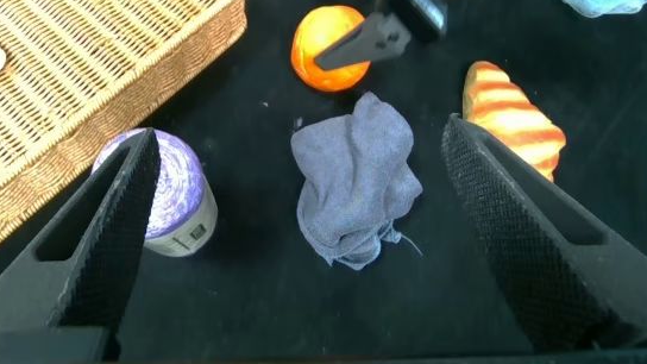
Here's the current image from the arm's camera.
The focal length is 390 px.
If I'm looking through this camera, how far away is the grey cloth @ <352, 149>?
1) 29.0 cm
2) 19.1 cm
1
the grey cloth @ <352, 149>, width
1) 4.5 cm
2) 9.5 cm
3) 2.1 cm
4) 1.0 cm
2
